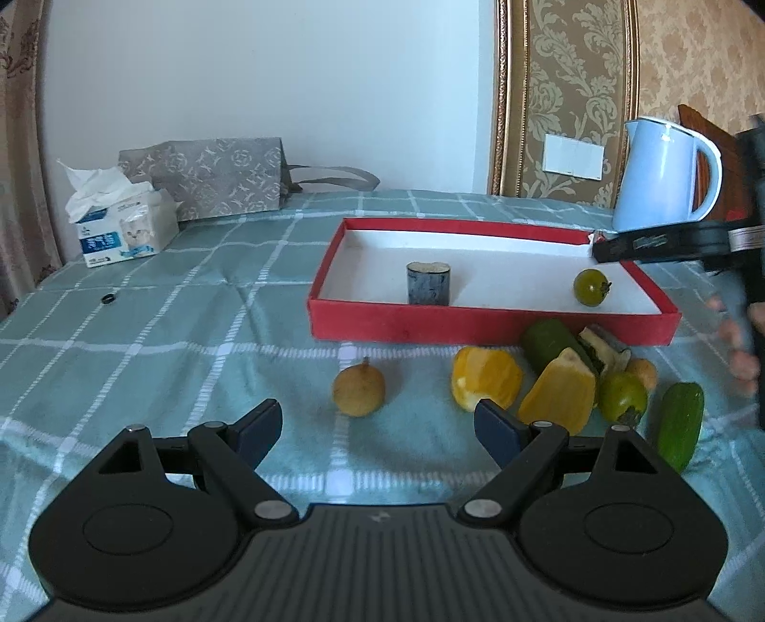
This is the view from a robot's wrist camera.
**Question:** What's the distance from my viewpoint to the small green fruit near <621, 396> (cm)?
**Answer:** 17.3

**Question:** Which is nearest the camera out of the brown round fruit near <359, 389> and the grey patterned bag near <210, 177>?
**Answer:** brown round fruit

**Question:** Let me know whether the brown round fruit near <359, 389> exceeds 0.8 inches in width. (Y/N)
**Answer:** Y

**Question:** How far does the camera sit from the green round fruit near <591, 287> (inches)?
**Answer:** 11.3

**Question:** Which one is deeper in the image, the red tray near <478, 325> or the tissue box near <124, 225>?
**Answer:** tissue box

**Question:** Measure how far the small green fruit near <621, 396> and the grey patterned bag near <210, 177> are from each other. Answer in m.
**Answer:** 0.574

